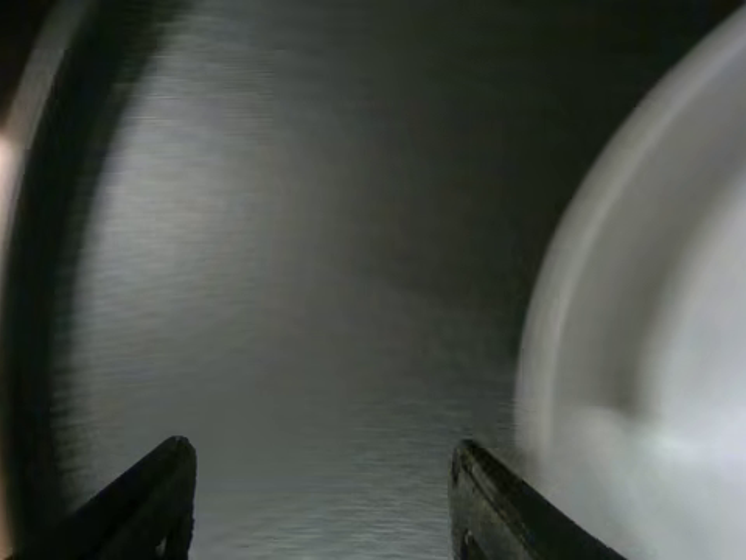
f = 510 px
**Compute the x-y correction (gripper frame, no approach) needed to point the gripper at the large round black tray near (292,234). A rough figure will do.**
Left: 1 cm, up: 2 cm.

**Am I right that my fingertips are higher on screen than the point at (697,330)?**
No.

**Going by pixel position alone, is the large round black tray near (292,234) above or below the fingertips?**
Above.

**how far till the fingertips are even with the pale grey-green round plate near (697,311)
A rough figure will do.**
Approximately 2 cm.

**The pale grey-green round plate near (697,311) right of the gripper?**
Yes.

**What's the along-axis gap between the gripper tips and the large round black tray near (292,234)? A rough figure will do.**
Approximately 7 cm.

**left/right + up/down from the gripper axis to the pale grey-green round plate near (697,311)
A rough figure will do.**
Right: 8 cm, up: 2 cm.

